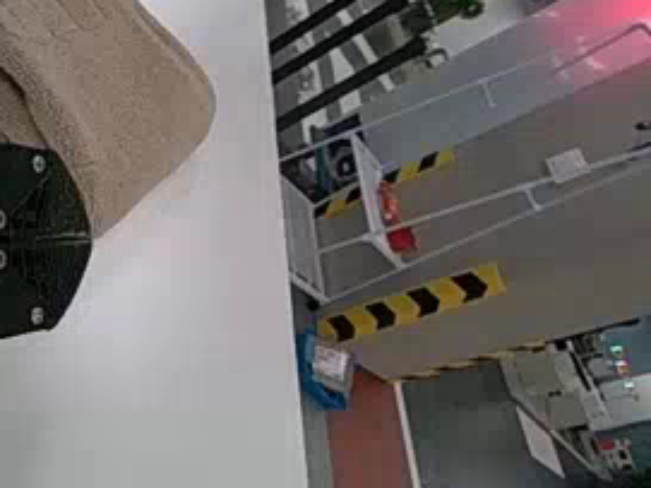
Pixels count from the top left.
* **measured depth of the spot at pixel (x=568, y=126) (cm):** 219
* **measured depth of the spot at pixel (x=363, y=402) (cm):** 258
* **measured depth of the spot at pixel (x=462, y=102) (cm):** 242
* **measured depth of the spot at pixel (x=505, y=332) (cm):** 246
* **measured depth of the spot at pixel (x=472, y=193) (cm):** 226
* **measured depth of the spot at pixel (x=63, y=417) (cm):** 23
